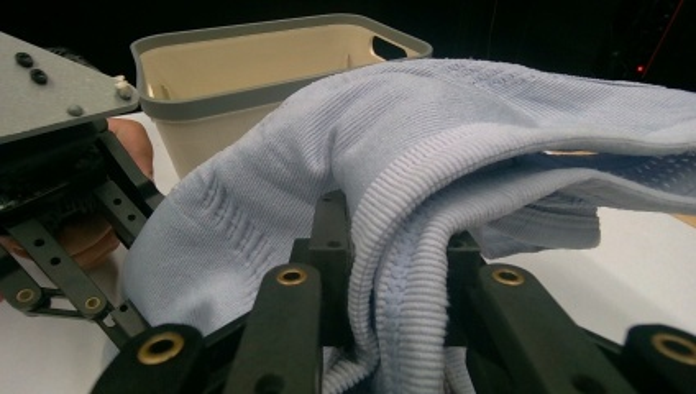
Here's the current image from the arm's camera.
foreground pick, the spot at (74, 96) vs the spot at (201, 161): the spot at (74, 96)
more remote of the spot at (164, 174) and the spot at (476, 311): the spot at (164, 174)
the spot at (462, 278) distance from lens: 7.6 centimeters
the spot at (642, 233) depth (from camera): 27.2 centimeters
the spot at (524, 107) distance from lens: 10.4 centimeters
